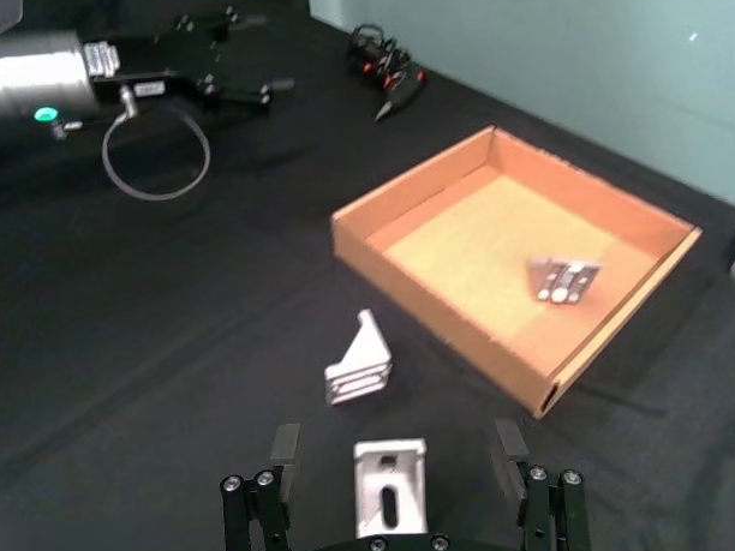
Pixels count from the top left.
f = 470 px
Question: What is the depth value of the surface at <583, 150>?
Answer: Around 50.4 centimetres.

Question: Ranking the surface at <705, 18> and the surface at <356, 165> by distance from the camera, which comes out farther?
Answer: The surface at <705, 18> is farther.

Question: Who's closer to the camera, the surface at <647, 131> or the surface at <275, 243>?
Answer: The surface at <275, 243>, I think.

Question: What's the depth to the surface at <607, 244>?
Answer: I'd estimate 40.6 centimetres.

